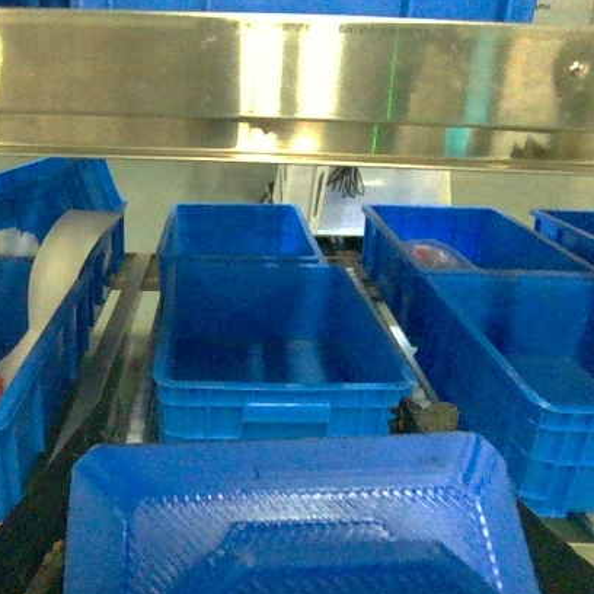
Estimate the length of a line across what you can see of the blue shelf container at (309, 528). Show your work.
Physical span ≈ 4.8 cm
Edge pixels: (69, 528), (520, 528)
Span in the image = 520 − 69 = 451 px
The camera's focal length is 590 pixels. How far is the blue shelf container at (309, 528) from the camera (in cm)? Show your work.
Depth = focal length × physical span ÷ span in the image = 590 × 4.8 ÷ 451 = 6.3 cm
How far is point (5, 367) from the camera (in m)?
0.971
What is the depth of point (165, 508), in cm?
6.3
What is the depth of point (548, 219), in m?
1.431
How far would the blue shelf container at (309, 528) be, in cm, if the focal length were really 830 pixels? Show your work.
Depth = focal length × physical span ÷ span in the image = 830 × 4.8 ÷ 451 = 8.8 cm
